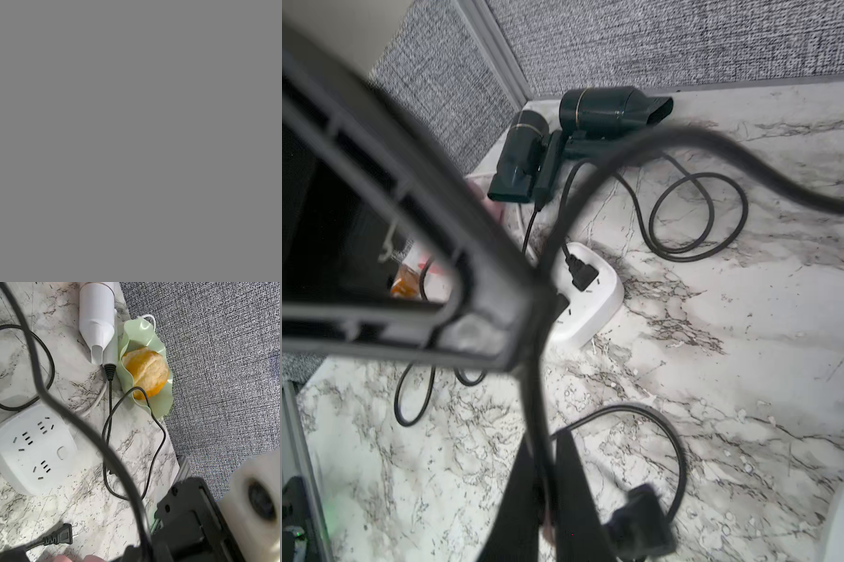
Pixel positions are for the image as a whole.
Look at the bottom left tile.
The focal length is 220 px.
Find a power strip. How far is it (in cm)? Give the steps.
Position in the image: (33, 447)
Opposite edges: (13, 415), (57, 485)
Apparent size = √((57 − 13)² + (485 − 415)²) = 83 px
True size ≈ 10.2 cm
Depth = focal length × true size ÷ apparent size = 220 × 10.2 ÷ 83 = 27.0 cm
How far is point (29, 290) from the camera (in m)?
0.33
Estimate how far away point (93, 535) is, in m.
0.38
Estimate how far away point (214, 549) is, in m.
0.12
